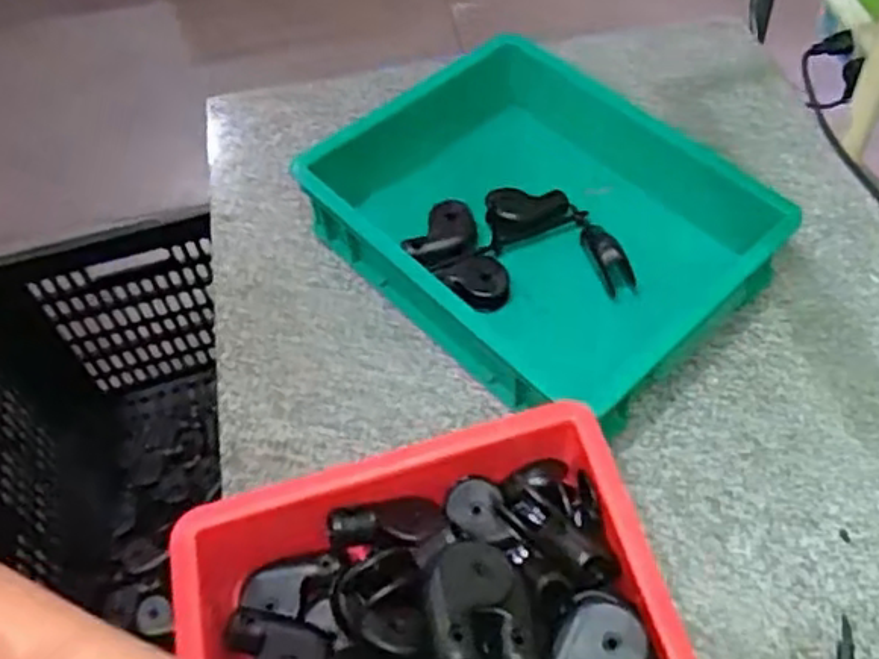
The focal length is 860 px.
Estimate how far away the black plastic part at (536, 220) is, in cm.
77.5
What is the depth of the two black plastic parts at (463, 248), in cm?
73.5
